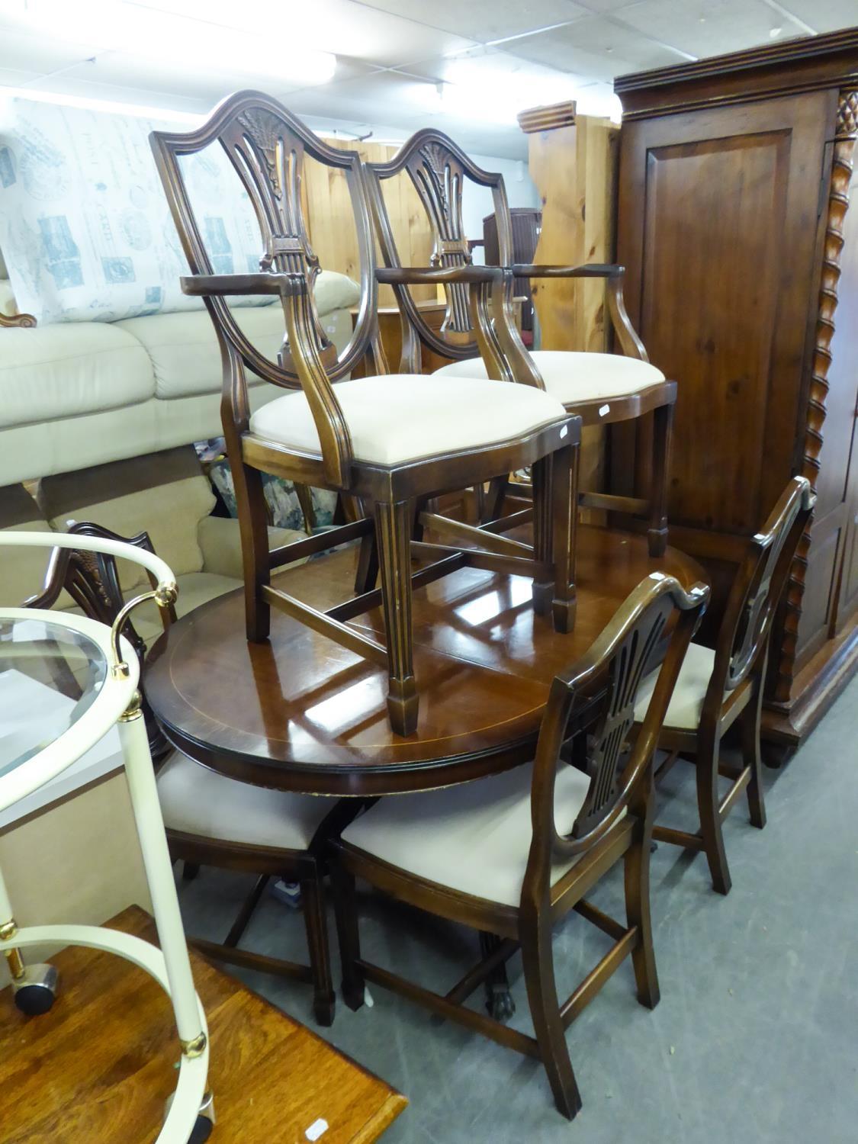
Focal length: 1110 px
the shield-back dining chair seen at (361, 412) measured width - 1.8 feet
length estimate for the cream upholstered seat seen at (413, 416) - 1.8 feet
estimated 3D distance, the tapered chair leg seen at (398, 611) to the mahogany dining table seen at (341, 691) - 0.9 feet
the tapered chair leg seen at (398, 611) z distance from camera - 5.9 feet
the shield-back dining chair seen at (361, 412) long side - 3.6 feet
